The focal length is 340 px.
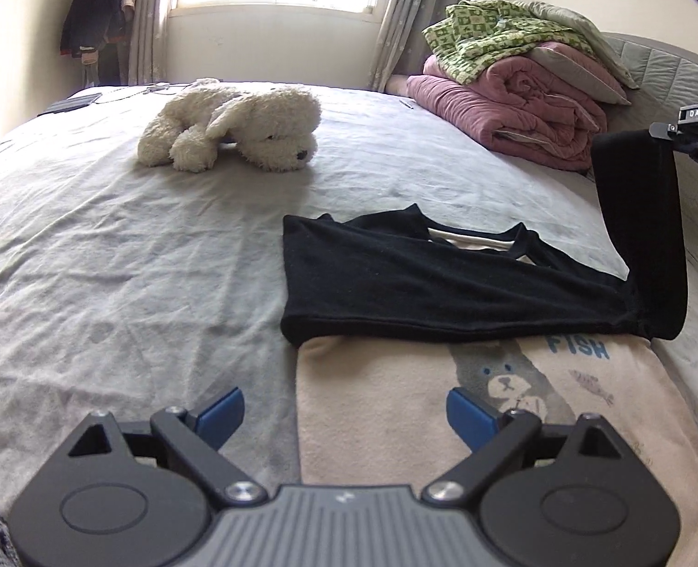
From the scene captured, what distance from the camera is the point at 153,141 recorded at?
402 mm

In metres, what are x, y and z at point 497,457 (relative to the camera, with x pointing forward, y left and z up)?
(0.068, -0.035, -0.040)

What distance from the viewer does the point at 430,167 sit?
0.563 m

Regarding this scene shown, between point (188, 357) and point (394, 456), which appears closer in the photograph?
point (394, 456)

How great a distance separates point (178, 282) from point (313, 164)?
1.009ft

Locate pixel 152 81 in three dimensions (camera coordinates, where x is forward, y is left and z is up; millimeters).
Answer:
(1726, 1283, 1376)

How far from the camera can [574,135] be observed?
0.852 meters

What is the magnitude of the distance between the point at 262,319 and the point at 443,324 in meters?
0.128

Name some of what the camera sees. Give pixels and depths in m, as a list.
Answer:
- grey bedsheet (117, 261): 0.250 m

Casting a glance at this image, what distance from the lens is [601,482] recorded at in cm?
4.9

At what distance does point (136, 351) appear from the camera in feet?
0.605

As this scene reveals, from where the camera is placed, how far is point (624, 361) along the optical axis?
0.812ft

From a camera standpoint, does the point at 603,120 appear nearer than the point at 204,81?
No

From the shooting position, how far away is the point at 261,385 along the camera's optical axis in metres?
0.187

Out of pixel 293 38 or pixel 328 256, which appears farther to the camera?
pixel 293 38

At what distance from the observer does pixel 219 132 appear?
0.386m

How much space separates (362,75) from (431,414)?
241.4 centimetres

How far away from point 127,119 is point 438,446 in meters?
0.914
